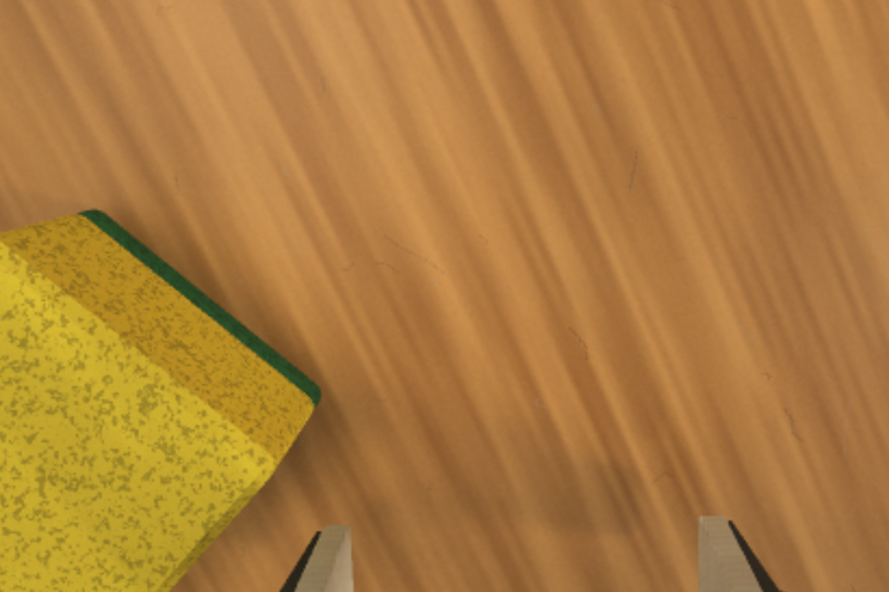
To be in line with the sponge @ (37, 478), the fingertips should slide 0.08 m left.
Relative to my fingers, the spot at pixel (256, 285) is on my left.
